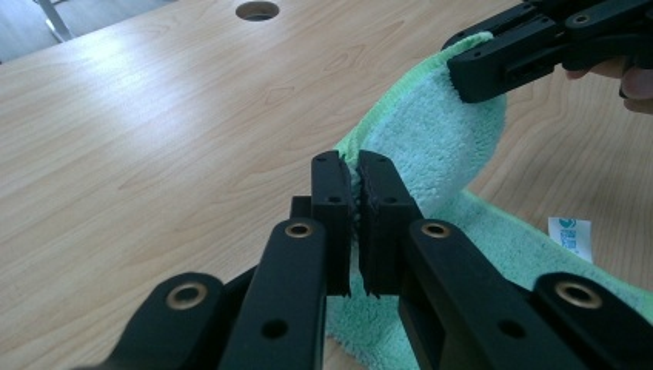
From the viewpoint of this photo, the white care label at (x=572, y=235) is 0.207 m away.
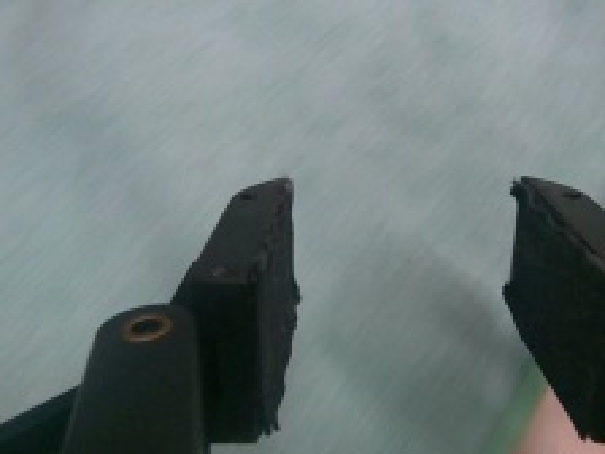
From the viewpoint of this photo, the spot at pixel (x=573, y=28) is 0.163 m away.
